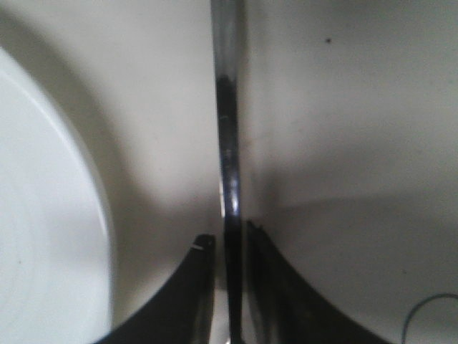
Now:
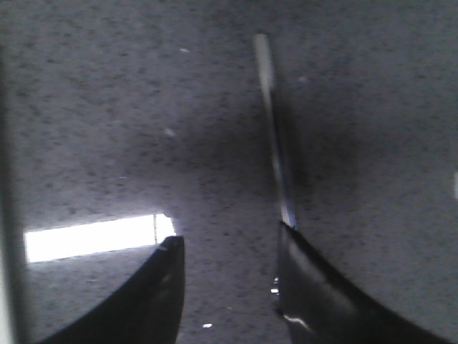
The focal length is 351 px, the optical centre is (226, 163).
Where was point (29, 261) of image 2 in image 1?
out of view
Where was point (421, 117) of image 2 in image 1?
out of view
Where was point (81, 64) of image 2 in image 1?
out of view
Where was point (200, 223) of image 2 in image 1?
out of view
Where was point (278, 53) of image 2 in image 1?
out of view
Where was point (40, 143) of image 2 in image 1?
out of view
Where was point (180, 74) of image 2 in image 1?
out of view
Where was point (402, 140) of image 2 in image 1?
out of view
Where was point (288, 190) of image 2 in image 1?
out of view
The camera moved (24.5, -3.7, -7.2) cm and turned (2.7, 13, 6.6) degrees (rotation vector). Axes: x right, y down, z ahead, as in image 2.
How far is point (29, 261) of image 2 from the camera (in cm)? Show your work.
Match in image 1: out of view, so can't triangulate
Depth ≈ 21.1 cm
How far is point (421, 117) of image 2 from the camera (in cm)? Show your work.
Match in image 1: out of view, so can't triangulate
Depth ≈ 23.0 cm
